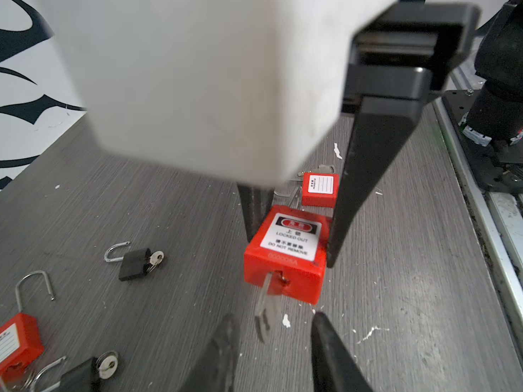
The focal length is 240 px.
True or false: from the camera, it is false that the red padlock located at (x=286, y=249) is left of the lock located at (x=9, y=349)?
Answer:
True
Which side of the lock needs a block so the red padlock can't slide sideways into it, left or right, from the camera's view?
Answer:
Right
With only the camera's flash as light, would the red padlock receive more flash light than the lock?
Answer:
Yes
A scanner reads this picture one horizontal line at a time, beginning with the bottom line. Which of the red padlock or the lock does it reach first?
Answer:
The lock
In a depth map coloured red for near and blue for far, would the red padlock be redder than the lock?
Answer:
Yes
